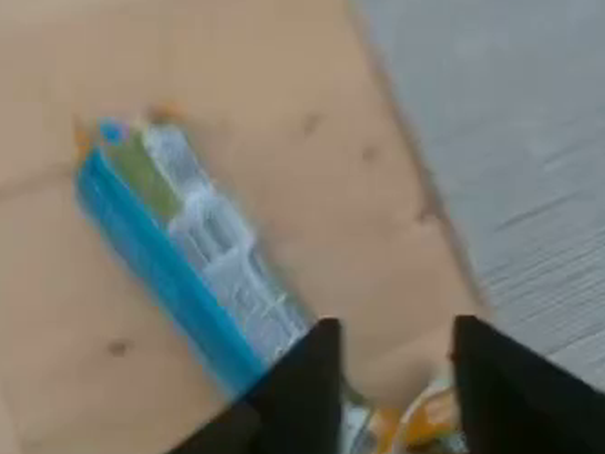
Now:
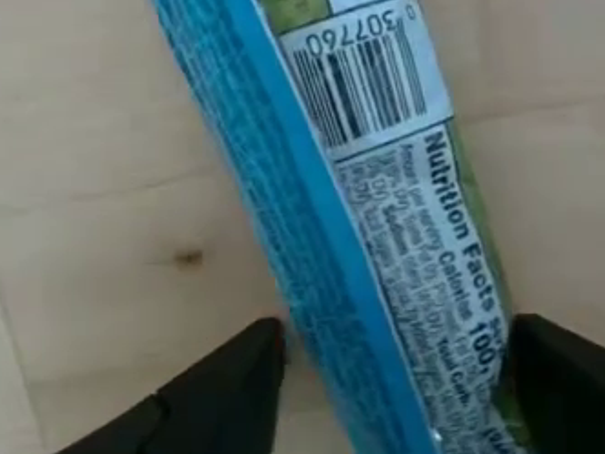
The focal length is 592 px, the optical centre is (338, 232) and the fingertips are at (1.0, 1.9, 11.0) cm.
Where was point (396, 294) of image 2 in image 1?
[250, 332]
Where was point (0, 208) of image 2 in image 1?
[2, 337]
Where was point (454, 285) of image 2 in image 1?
[279, 321]
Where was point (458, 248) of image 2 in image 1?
[277, 304]
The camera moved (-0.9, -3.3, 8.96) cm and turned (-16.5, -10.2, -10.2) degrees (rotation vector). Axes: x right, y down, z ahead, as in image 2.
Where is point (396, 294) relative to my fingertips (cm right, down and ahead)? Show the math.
Same point in image 1: (250, 332)
Lens distortion: small
With the camera's turn undone = (250, 332) rotated by (16.5, 10.2, 10.2) degrees = (355, 153)
Disparity in y = 153 - 294 = -141 px
Pixels from centre = 153 - 232 = -79 px
Depth = (focal length * move down - pixels from centre * move ahead) / disparity = (592 * (-3.3) - (-79) * 8.96) / (-141) = (-1953.6 - (-707.84)) / (-141) = -1245.76 / (-141) = 8.8 cm
Right of the camera = (x - centre x) * depth / focal length = (396 - 338) * 8.8 / 592 = 0.9 cm
Down from the camera = (y - centre y) * depth / focal length = (294 - 232) * 8.8 / 592 = 0.9 cm
Offset = (right, down, depth) - fingertips = (0.9, 0.9, 8.8) - (1.0, 1.9, 11.0) = (-0.1, -1.0, -2.2) cm
Would closing now pinch that exact spot? maybe
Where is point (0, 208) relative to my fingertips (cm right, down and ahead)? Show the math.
Same point in image 1: (2, 337)
Lens distortion: small
With the camera's turn undone = (2, 337) rotated by (16.5, 10.2, 10.2) degrees = (131, 116)
Disparity in x = 131 - 0 = 131 px
Pixels from centre = 131 - 338 = -207 px
Depth = (focal length * move right - pixels from centre * move ahead) / disparity = (592 * (-0.9) - (-207) * 8.96) / 131 = (-532.8 - (-1854.72)) / 131 = 1321.92 / 131 = 10.1 cm
Right of the camera = (x - centre x) * depth / focal length = (0 - 338) * 10.1 / 592 = -5.8 cm
Down from the camera = (y - centre y) * depth / focal length = (208 - 232) * 10.1 / 592 = -0.4 cm
Offset = (right, down, depth) - fingertips = (-5.8, -0.4, 10.1) - (1.0, 1.9, 11.0) = (-6.8, -2.3, -0.9) cm
Would closing now pinch that exact spot? no
